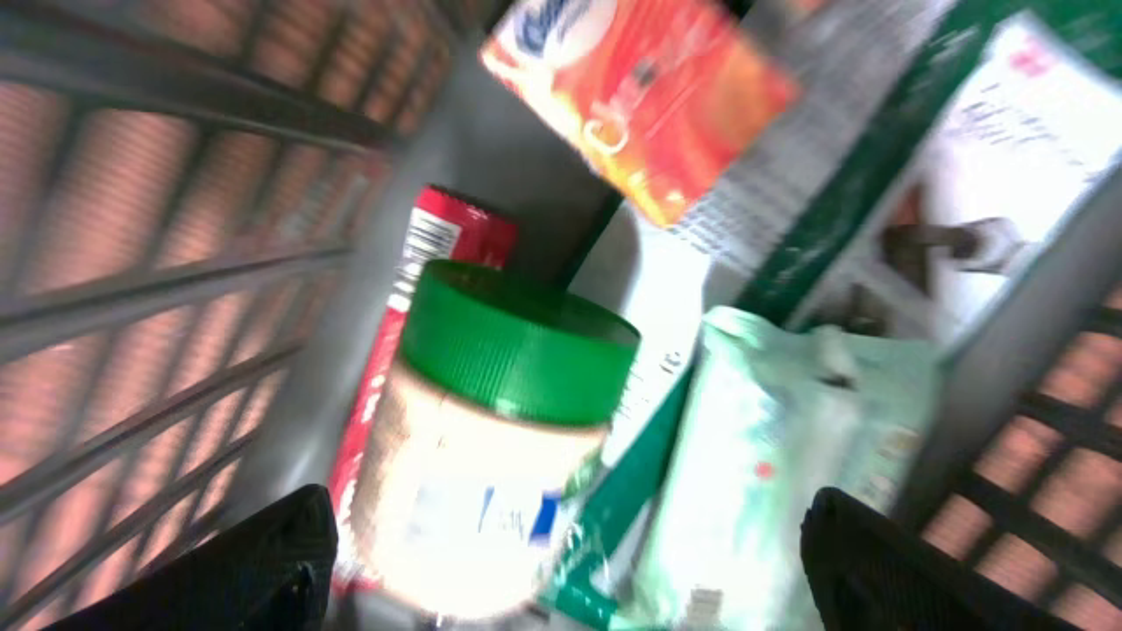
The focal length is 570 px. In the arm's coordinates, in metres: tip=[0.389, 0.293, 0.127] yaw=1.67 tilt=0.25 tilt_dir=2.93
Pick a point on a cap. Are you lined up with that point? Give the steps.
Cap: pixel (512, 342)
Spot straight below the gripper: (548, 414)
Offset right in the picture ≈ -0.008 m
Offset up in the picture ≈ 0.018 m
Picture right, in the arm's axes = (cos(yaw), sin(yaw)) = (cos(1.67), sin(1.67)) = (-0.099, 0.995)
Picture up, in the arm's axes = (-sin(yaw), cos(yaw)) = (-0.995, -0.099)
Move = offset right * picture right + offset up * picture up = -0.008 * (-0.099, 0.995) + 0.018 * (-0.995, -0.099) = (-0.017, -0.010) m
Target = tip + move = (0.389, 0.293) + (-0.017, -0.010) = (0.372, 0.283) m
Distance to move = sqrt((-0.017)^2 + (-0.010)^2) = 0.01972 m
Lined up (within 0.02 m)? 0.01972 < 0.02, so yes
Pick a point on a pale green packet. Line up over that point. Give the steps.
Pale green packet: pixel (809, 405)
Spot straight below the gripper: (548, 414)
Offset right in the picture ≈ 0.083 m
Offset up in the picture ≈ -0.011 m
Picture right, in the arm's axes = (cos(yaw), sin(yaw)) = (cos(1.67), sin(1.67)) = (-0.099, 0.995)
Picture up, in the arm's axes = (-sin(yaw), cos(yaw)) = (-0.995, -0.099)
Move = offset right * picture right + offset up * picture up = 0.083 * (-0.099, 0.995) + (-0.011) * (-0.995, -0.099) = (0.003, 0.084) m
Target = tip + move = (0.389, 0.293) + (0.003, 0.084) = (0.392, 0.377) m
Distance to move = sqrt(0.003^2 + 0.084^2) = 0.084 m
Already lined up (within 0.02 m)? 0.084 >= 0.02, so no
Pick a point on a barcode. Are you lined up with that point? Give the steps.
Barcode: pixel (433, 233)
Spot straight below the gripper: (548, 414)
Offset right in the picture ≈ -0.034 m
Offset up in the picture ≈ 0.040 m
Picture right, in the arm's axes = (cos(yaw), sin(yaw)) = (cos(1.67), sin(1.67)) = (-0.099, 0.995)
Picture up, in the arm's axes = (-sin(yaw), cos(yaw)) = (-0.995, -0.099)
Move = offset right * picture right + offset up * picture up = -0.034 * (-0.099, 0.995) + 0.040 * (-0.995, -0.099) = (-0.036, -0.038) m
Target = tip + move = (0.389, 0.293) + (-0.036, -0.038) = (0.353, 0.255) m
Distance to move = sqrt((-0.036)^2 + (-0.038)^2) = 0.052 m
Lined up (within 0.02 m)? 0.052 >= 0.02, so no
